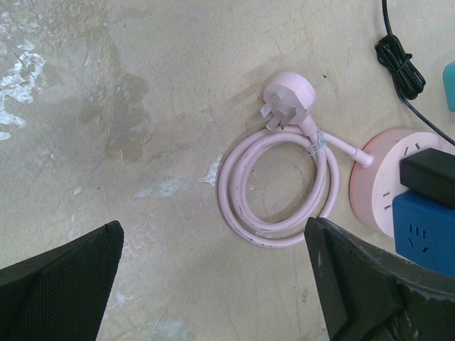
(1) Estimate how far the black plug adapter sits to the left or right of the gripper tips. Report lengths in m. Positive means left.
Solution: -0.164
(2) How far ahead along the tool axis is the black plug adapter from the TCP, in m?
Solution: 0.065
